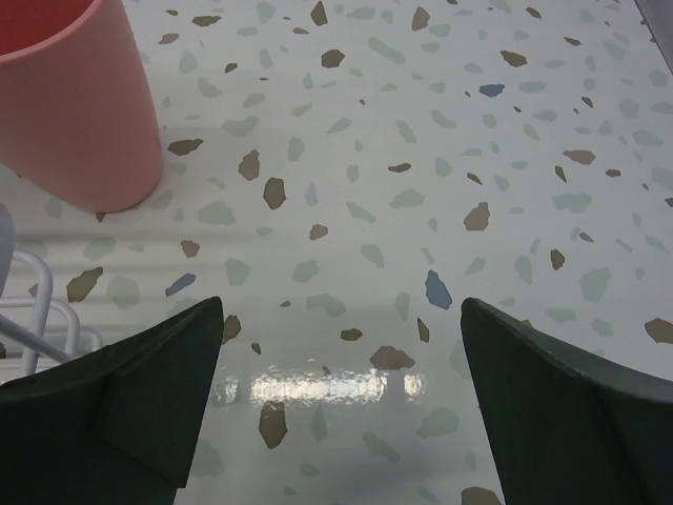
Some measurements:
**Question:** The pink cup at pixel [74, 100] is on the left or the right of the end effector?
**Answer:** Left

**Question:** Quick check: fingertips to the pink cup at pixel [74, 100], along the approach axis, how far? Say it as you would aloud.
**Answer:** Five centimetres

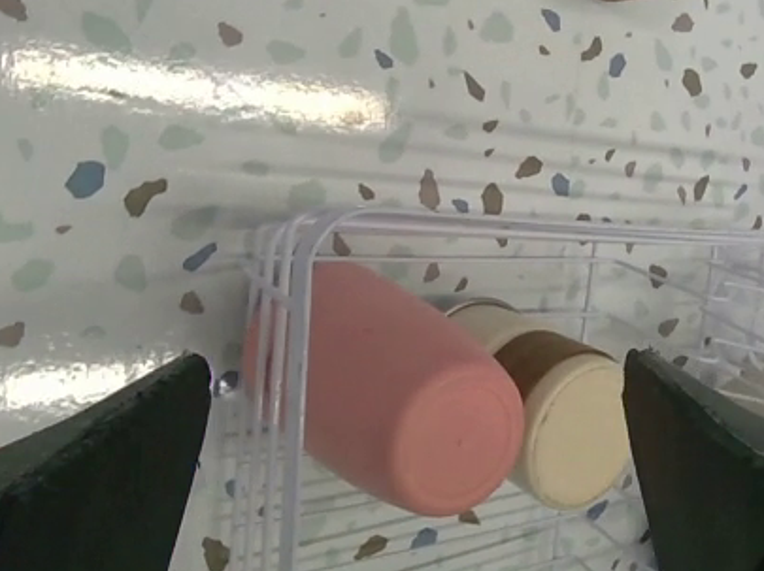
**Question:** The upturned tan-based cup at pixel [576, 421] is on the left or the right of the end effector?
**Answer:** Right

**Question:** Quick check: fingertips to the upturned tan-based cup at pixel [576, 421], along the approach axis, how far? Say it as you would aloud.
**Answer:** Six centimetres

